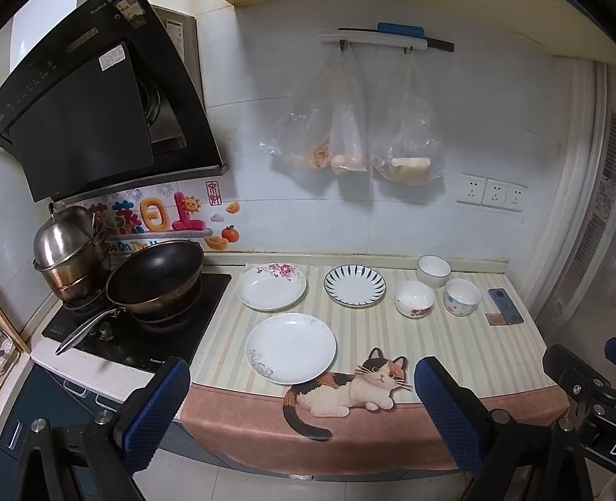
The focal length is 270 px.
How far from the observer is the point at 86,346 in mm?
588

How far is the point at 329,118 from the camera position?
579mm

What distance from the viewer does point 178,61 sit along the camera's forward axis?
1.307ft

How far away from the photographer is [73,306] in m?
0.677

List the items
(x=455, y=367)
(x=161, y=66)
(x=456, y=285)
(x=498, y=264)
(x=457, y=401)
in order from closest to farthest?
(x=457, y=401)
(x=161, y=66)
(x=455, y=367)
(x=456, y=285)
(x=498, y=264)

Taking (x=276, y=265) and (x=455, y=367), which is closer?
(x=455, y=367)

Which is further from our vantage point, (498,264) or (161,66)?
(498,264)

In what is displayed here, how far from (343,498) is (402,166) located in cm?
124.5

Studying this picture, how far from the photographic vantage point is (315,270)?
0.870 m

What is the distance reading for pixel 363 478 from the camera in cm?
77.2

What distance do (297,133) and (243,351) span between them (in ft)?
1.748

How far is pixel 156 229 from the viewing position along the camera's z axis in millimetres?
874

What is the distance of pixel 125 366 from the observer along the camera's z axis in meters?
0.551

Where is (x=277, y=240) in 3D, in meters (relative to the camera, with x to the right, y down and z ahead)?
(-0.097, -0.033, 0.864)

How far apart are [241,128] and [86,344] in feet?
2.576

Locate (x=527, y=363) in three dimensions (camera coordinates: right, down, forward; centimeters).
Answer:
(58.8, 27.8, 50.3)

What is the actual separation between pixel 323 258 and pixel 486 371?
588mm

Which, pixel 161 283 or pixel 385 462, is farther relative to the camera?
pixel 161 283

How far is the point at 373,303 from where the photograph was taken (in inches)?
28.78

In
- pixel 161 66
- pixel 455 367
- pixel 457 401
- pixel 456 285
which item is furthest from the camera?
pixel 456 285

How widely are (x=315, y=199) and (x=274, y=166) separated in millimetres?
152

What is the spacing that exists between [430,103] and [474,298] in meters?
0.521

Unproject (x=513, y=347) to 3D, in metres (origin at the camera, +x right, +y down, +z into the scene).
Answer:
(0.563, 0.245, 0.554)
